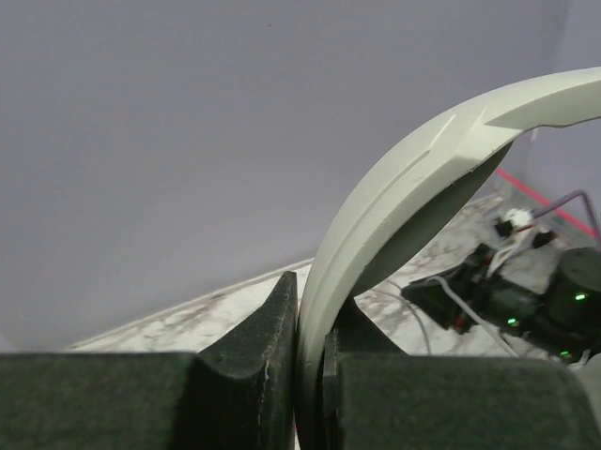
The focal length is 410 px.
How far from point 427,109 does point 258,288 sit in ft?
1.670

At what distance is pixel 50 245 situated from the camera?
69.7 cm

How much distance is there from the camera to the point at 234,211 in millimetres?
784

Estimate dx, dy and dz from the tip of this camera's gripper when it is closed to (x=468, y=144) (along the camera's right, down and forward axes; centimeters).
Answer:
(3.0, -3.8, -6.5)

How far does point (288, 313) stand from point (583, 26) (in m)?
0.976

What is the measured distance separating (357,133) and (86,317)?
2.057 ft

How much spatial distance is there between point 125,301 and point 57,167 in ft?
0.993

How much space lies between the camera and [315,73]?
676mm

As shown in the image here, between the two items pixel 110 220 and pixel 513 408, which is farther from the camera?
pixel 110 220

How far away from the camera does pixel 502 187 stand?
103.5cm

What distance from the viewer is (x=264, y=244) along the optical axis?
2.816ft

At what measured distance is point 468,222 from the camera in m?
0.950

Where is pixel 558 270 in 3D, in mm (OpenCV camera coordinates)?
(252, 45, 375)

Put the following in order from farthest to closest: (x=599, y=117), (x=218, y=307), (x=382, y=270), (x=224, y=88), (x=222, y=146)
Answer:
(x=218, y=307) → (x=222, y=146) → (x=224, y=88) → (x=382, y=270) → (x=599, y=117)

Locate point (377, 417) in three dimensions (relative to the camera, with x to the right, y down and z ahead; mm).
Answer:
(6, 14, 30)

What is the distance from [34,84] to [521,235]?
634mm

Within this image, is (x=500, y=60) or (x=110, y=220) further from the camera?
(x=500, y=60)

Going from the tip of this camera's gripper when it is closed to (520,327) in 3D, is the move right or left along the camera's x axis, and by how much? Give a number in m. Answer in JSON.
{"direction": "right", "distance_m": 0.238}

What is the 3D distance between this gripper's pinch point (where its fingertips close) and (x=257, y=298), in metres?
0.721

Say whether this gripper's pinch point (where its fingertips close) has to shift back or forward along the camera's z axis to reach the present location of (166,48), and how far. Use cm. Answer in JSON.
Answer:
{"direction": "forward", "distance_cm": 43.0}

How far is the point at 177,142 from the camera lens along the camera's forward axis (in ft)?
2.187

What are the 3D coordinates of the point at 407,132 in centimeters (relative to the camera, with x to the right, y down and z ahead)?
(21.9, -18.9, 81.8)

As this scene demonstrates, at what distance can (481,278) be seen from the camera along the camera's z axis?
0.441 metres

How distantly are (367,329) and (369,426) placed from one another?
61 mm

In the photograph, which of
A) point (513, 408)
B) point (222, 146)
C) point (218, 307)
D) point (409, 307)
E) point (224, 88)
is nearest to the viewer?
point (513, 408)

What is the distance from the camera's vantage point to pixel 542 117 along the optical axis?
0.084m

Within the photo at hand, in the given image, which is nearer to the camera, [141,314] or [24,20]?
[24,20]
